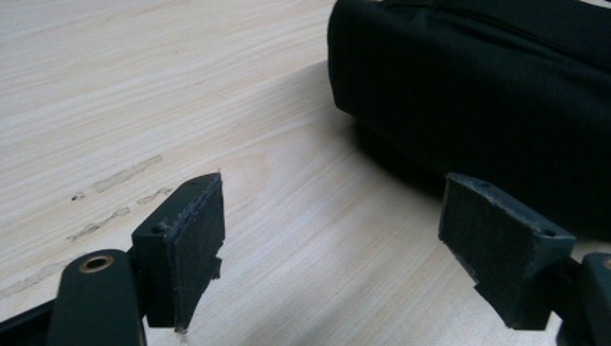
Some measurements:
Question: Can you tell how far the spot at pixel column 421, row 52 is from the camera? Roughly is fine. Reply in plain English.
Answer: Somewhere near 150 millimeters.

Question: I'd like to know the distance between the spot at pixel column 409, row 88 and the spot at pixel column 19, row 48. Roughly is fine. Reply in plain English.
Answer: 309 millimeters

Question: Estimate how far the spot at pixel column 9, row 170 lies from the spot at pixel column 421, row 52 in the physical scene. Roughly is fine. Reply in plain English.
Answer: It's about 233 millimeters.

